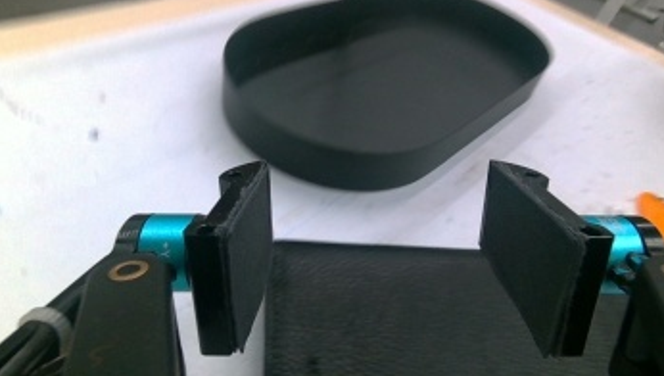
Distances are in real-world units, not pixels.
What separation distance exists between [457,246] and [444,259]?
0.101ft

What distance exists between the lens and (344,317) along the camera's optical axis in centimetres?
16.2

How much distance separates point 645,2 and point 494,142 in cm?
308.8

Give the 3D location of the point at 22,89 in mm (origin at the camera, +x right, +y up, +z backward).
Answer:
(-177, 57, -241)

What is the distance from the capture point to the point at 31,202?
19.1cm

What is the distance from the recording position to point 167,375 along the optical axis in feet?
0.165

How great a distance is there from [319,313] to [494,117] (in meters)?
0.196

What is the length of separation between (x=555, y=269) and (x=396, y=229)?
0.462 feet

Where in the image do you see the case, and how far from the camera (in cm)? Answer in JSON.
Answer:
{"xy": [415, 340], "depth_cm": 16.0}

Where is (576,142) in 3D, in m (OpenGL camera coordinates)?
(0.185, 0.034, -0.309)

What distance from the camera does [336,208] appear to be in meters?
0.221

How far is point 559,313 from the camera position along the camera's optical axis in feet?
0.251

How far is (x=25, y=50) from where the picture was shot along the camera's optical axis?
0.266 meters

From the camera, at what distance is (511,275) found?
0.309 ft

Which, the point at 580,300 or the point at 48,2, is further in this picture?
the point at 48,2

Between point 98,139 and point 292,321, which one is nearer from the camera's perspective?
point 292,321

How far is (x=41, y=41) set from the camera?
28.0 centimetres

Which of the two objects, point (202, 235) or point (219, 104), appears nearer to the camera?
point (202, 235)
